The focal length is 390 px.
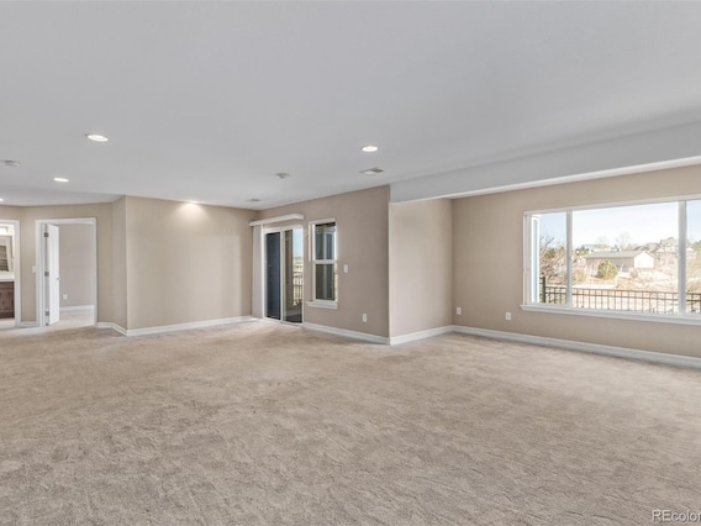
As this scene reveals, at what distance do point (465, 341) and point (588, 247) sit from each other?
218 cm

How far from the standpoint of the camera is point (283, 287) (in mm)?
7632

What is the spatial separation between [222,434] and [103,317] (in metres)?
5.71

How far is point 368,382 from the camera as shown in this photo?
397 centimetres

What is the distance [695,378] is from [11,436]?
6199 millimetres

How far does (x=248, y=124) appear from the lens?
3095 mm

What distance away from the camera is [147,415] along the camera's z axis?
3.07 meters

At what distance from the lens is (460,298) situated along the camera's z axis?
6773mm

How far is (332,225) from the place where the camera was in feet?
21.7

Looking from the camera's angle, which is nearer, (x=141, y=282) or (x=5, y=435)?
(x=5, y=435)

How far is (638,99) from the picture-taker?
2.76m

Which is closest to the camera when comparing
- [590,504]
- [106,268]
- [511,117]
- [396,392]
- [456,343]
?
[590,504]

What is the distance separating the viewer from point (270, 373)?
13.9ft

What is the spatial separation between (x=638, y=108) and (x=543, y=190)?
307 centimetres

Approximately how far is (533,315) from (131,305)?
6.44 meters

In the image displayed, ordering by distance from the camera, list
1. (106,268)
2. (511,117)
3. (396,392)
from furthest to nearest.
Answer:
(106,268)
(396,392)
(511,117)

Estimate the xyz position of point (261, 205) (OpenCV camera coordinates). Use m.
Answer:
(-1.77, -1.13, 7.56)

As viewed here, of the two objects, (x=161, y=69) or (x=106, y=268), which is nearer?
(x=161, y=69)

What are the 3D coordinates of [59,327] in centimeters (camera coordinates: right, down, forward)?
(-549, 122, 708)

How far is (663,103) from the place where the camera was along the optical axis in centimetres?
282

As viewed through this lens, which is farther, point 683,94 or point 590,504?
point 683,94

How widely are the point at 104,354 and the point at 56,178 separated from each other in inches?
94.8

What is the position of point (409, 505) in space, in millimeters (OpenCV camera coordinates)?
(298, 1244, 1991)
